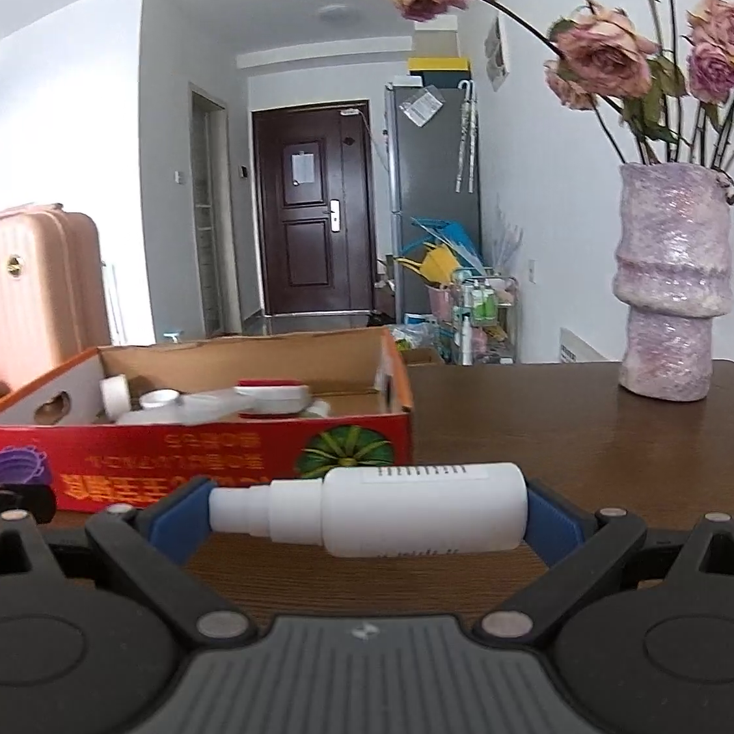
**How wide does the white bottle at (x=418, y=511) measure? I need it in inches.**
1

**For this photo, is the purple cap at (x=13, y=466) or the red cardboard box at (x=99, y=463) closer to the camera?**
purple cap

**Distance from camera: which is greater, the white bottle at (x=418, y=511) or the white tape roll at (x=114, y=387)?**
white tape roll

